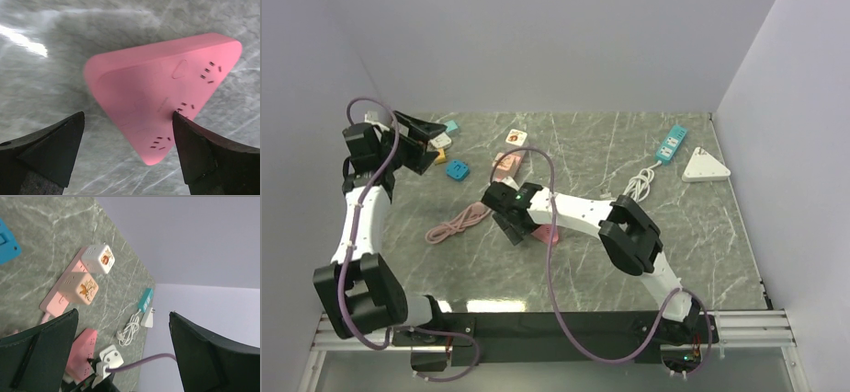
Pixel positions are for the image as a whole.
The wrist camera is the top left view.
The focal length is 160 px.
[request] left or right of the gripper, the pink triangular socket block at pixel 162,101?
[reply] right
